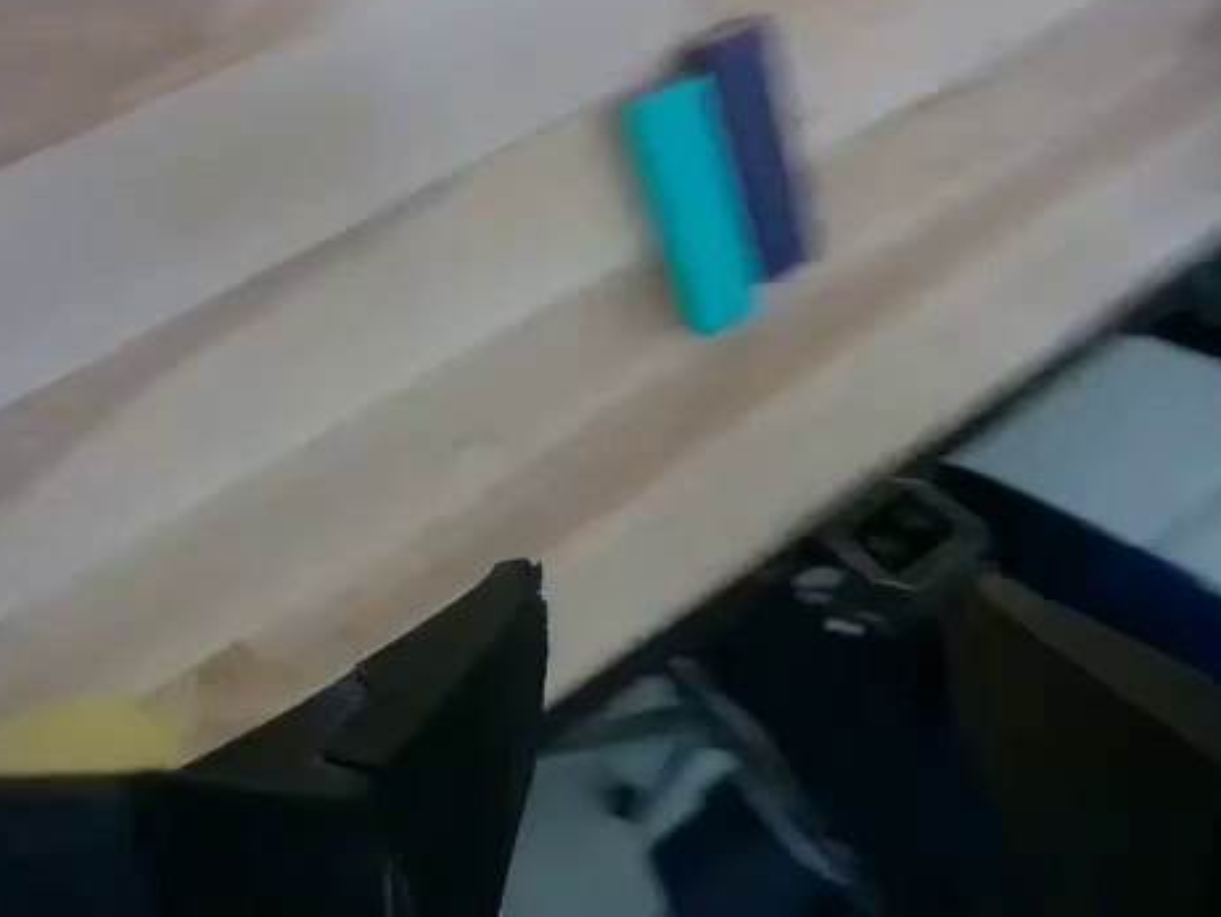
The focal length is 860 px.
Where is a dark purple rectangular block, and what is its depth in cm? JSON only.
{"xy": [730, 56], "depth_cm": 23.9}
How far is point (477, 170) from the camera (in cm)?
23.2
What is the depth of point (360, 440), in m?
0.247
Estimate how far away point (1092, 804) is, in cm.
7.3
